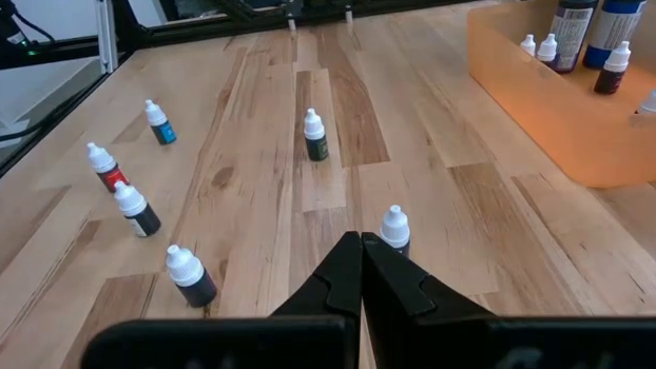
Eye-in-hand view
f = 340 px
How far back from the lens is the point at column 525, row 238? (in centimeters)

22.6

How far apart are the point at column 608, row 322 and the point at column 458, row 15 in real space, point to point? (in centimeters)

66.4

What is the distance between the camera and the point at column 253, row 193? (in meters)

0.294

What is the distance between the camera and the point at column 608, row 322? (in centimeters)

3.6

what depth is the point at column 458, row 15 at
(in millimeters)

592

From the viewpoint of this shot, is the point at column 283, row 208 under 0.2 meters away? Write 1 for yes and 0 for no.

0

